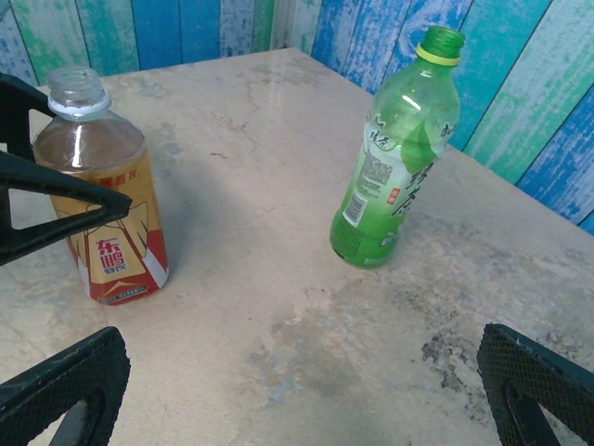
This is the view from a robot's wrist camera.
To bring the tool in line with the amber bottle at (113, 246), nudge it left.
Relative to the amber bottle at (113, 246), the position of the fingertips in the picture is lower.
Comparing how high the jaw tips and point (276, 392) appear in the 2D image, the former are higher.
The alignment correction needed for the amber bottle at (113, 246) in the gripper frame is 5.2 inches to the left and 2.4 inches down.
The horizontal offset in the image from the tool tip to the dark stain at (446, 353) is 5.0 inches to the right.
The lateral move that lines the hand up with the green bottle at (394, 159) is 2.7 inches to the right.
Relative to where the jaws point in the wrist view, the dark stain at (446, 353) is 7.0 inches down.
